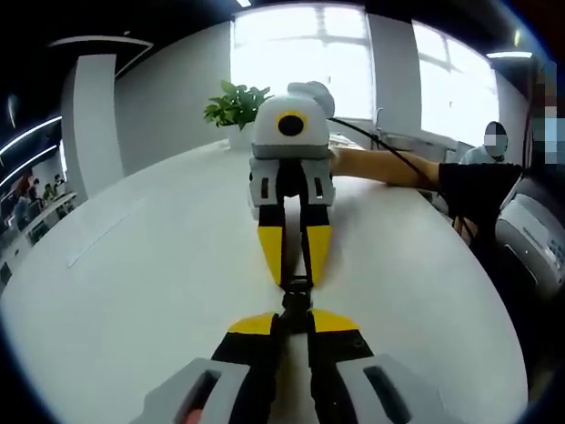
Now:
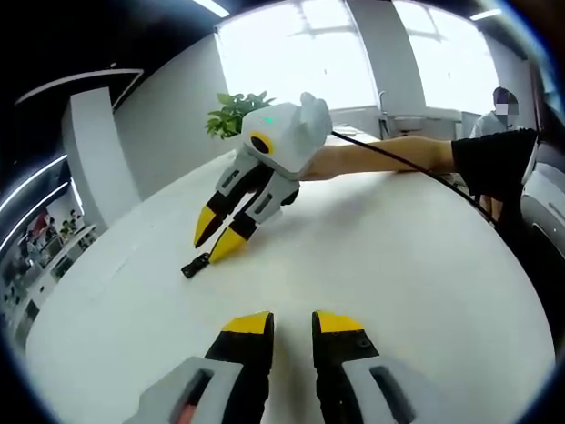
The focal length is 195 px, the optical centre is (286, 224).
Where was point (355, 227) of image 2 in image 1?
[347, 226]
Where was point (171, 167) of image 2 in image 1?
[160, 147]
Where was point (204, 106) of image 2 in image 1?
[206, 91]
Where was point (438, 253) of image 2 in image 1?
[421, 258]
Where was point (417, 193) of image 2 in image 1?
[405, 206]
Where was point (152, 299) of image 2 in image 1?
[137, 272]
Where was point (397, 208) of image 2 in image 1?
[386, 216]
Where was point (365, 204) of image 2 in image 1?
[356, 208]
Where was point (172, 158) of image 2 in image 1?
[162, 138]
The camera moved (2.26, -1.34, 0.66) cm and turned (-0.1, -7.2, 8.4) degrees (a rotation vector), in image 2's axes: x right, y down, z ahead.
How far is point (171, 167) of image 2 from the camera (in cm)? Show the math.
Same point in image 1: (160, 147)
Lens distortion: too large to triangulate
Depth ≈ 227.5 cm
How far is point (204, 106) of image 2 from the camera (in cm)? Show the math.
Same point in image 1: (206, 91)
Lens distortion: too large to triangulate
Depth ≈ 188.9 cm
